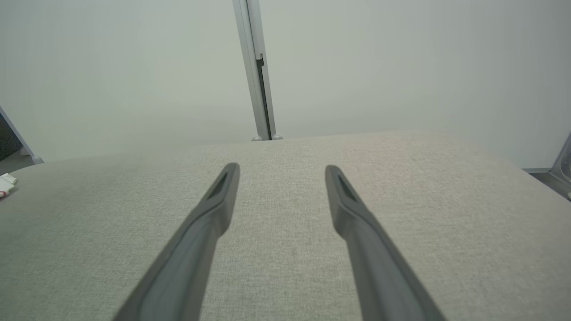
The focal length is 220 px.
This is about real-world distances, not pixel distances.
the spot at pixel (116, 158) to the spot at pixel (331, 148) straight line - 17.8 inches
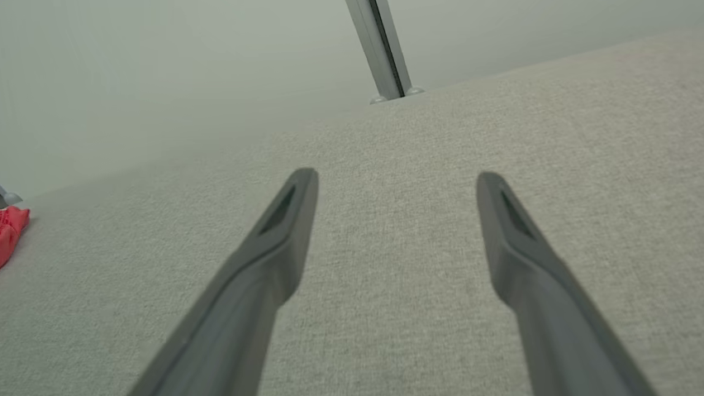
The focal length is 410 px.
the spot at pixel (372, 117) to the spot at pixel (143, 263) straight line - 9.2 inches
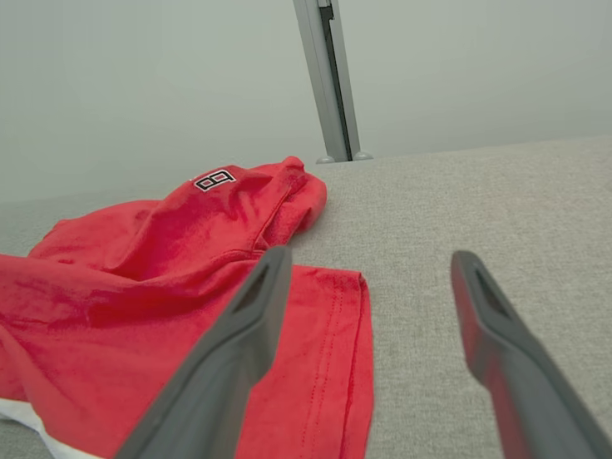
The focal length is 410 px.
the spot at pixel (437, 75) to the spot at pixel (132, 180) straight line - 24.4 inches
